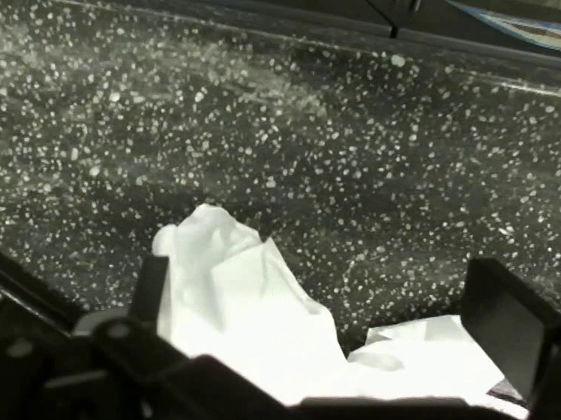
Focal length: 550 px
* **camera range to pixel (x=451, y=256) (cm):** 22.4
* **pixel (x=144, y=58) z distance from camera (cm):** 18.8
* **pixel (x=356, y=200) depth estimate (cm):** 21.3
* **range pixel (x=242, y=28) to pixel (x=278, y=165) (cm):** 5.1
* **pixel (x=242, y=28) depth estimate (cm):** 18.4
* **pixel (x=278, y=165) distance from viewpoint (cm):** 20.6
* **depth of pixel (x=313, y=177) (cm):** 20.8
* **pixel (x=370, y=101) depth from viewpoint (cm):** 19.5
